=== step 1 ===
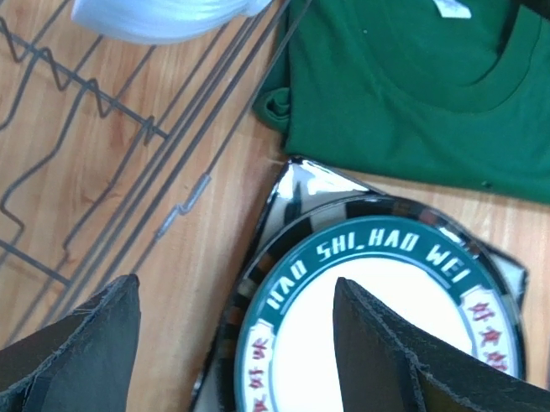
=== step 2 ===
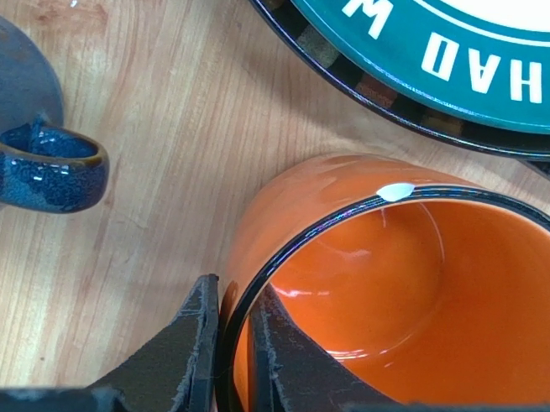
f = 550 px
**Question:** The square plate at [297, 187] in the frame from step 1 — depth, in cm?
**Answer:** From where the picture was taken, the square plate at [297, 187] in the frame from step 1 is about 37.6 centimeters away.

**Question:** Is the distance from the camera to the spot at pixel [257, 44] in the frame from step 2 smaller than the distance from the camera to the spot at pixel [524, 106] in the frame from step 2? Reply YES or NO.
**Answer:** NO

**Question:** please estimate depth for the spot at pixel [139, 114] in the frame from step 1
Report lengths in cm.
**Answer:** The z-distance from the camera to the spot at pixel [139, 114] in the frame from step 1 is 36.6 centimeters.

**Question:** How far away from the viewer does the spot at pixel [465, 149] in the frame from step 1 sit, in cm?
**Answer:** The distance from the camera to the spot at pixel [465, 149] in the frame from step 1 is 40.8 centimeters.

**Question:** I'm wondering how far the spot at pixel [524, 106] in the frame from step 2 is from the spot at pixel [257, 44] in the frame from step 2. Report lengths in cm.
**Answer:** In the real scene, the spot at pixel [257, 44] in the frame from step 2 and the spot at pixel [524, 106] in the frame from step 2 are separated by 8.5 centimeters, point to point.

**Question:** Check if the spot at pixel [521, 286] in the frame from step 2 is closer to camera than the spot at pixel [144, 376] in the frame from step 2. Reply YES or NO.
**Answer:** NO

